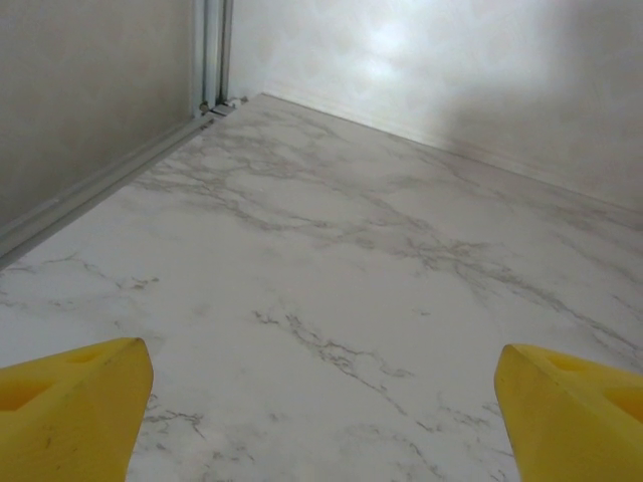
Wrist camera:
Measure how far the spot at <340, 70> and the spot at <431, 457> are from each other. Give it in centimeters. 41.1 cm
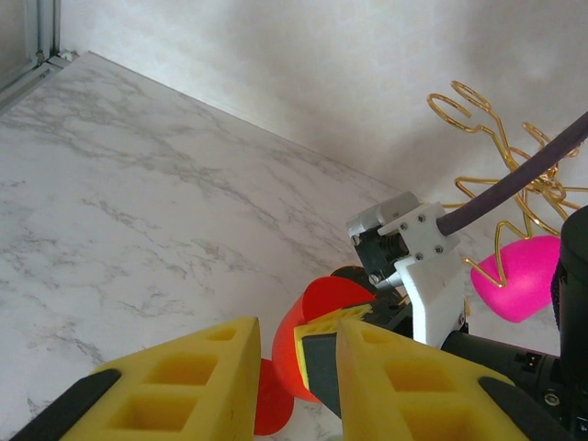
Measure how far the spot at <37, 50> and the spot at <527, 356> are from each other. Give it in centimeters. 79.2 cm
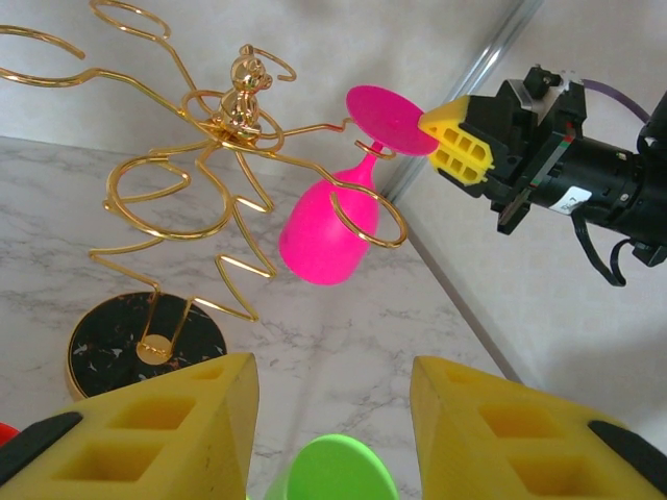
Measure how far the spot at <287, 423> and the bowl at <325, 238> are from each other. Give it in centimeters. 23.2 cm
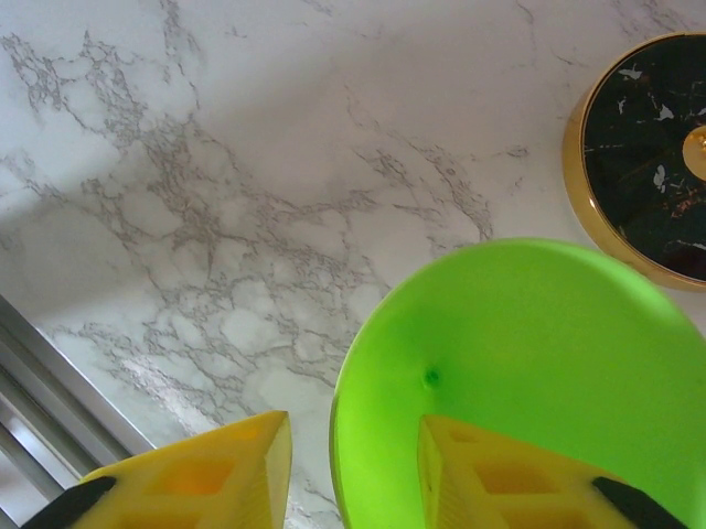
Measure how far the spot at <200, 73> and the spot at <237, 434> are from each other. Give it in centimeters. 26.3 cm
